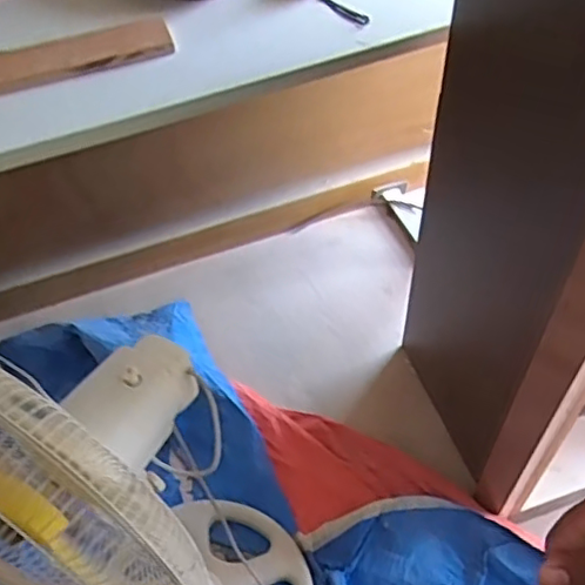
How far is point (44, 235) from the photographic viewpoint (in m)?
1.651

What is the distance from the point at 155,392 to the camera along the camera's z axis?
0.796 meters

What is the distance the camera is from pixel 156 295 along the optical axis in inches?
70.52

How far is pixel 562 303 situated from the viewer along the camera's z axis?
34.59 inches

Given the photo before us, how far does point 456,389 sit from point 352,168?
2.062 feet

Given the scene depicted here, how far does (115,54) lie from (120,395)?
562 millimetres

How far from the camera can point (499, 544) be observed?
124.5 centimetres

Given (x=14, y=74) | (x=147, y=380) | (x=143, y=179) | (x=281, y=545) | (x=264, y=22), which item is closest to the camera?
(x=147, y=380)

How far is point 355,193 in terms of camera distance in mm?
1914

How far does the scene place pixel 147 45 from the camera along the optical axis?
1.107 meters

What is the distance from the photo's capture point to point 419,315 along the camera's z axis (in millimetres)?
1618

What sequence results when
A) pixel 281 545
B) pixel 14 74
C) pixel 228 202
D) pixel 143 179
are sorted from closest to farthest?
pixel 14 74 → pixel 281 545 → pixel 143 179 → pixel 228 202

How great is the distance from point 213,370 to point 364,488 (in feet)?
1.377

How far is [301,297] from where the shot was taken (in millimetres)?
1794

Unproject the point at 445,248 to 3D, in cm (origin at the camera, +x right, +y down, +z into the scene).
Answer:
(32.0, -9.0, 147.7)

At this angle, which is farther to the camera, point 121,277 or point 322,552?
point 121,277

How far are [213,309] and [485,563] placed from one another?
2.875ft

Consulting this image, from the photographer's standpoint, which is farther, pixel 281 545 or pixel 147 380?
pixel 281 545

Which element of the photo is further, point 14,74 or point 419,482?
point 419,482

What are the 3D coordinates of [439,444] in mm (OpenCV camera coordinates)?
(331, 341, 1543)

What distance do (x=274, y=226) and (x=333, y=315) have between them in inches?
12.22

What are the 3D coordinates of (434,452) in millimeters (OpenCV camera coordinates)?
(314, 355, 1523)

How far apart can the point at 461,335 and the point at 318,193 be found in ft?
1.847
